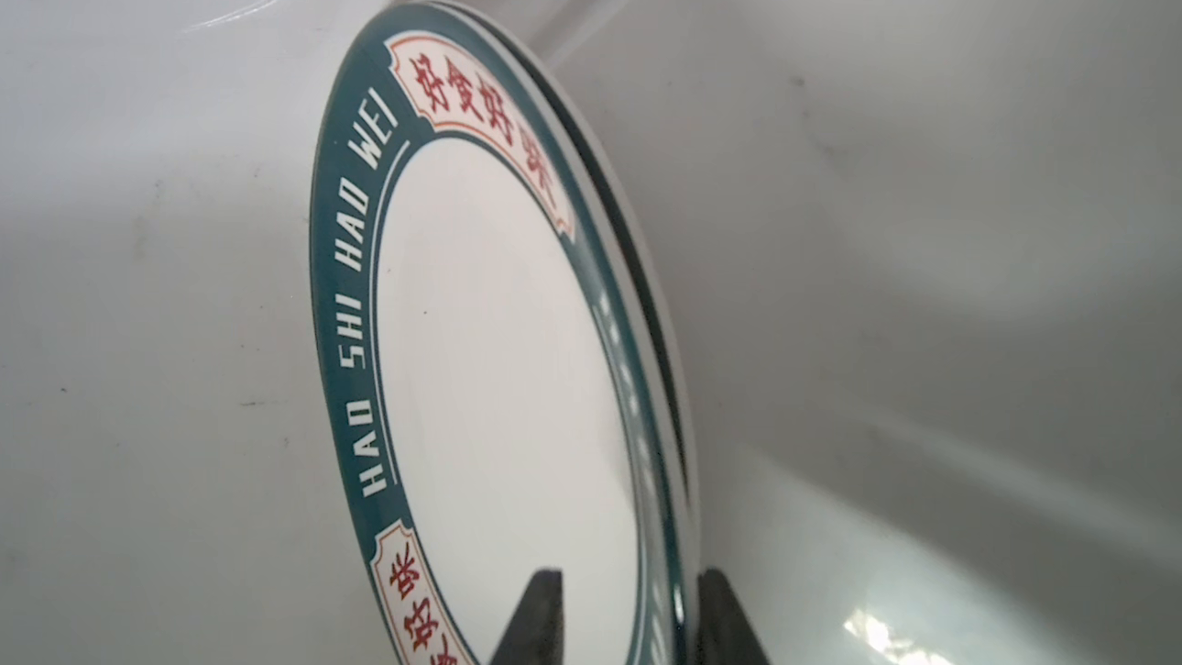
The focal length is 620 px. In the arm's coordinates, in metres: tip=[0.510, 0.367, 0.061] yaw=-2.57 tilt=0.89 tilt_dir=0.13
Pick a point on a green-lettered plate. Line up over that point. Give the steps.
Green-lettered plate: at (501, 373)
Where the gripper would land: (747, 519)
Offset right in the image ≈ -0.062 m
Offset up in the image ≈ 0.015 m
Image right, in the arm's axes = (cos(yaw), sin(yaw)) = (cos(-2.57), sin(-2.57)) = (-0.841, -0.541)
Image up, in the arm's axes = (-sin(yaw), cos(yaw)) = (0.541, -0.841)
Move = offset right · image right + offset up · image up = -0.062 · (-0.841, -0.541) + 0.015 · (0.541, -0.841) = (0.060, 0.021) m
Goal = tip + move = (0.510, 0.367) + (0.060, 0.021) = (0.570, 0.388) m
Length of the move = √(0.060² + 0.021²) = 0.064 m
Lined up to begin with (within 0.02 m)? 0.064 ≥ 0.02, so no
